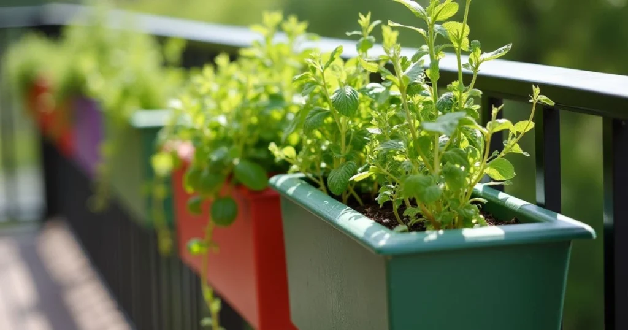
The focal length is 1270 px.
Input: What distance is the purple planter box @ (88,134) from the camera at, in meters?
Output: 2.695 meters
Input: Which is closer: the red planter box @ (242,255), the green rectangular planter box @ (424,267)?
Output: the green rectangular planter box
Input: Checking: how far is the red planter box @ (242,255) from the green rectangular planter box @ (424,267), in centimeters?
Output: 48.1 centimeters
